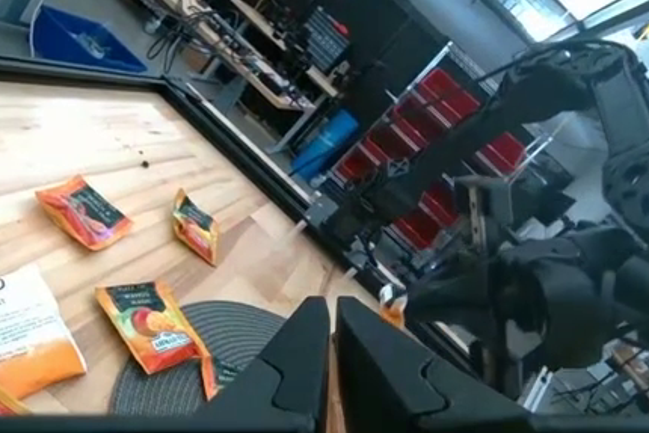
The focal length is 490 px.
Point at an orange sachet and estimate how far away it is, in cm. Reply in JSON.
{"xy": [82, 211], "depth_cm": 40.3}
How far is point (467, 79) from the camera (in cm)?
455.4
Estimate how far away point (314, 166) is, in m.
4.877
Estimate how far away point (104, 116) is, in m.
0.567
